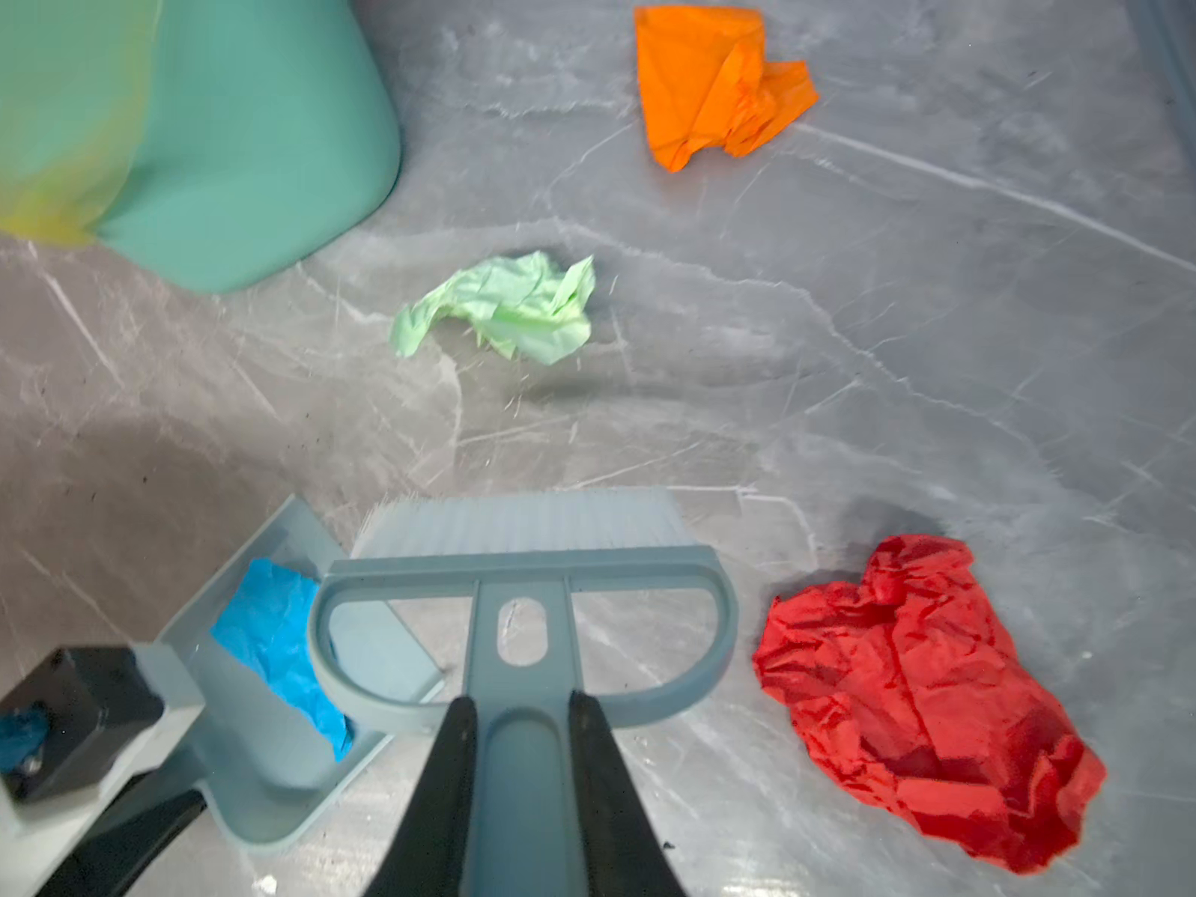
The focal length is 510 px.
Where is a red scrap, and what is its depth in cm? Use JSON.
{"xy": [923, 716], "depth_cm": 19.6}
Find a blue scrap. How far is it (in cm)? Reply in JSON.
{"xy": [258, 628], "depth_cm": 26.6}
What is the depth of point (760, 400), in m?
0.257
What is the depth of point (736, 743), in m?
0.224
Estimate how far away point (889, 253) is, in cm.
26.2
